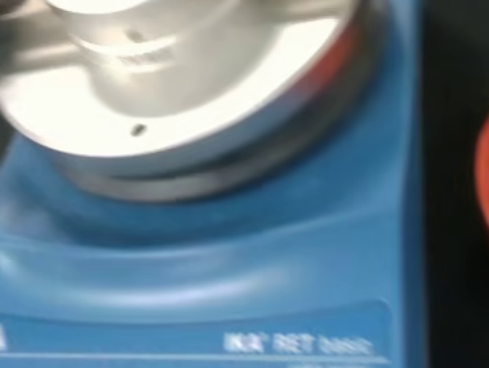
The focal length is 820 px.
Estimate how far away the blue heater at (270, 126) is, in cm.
27.1
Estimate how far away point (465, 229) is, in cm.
29.9
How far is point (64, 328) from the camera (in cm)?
26.0
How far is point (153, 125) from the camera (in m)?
0.254
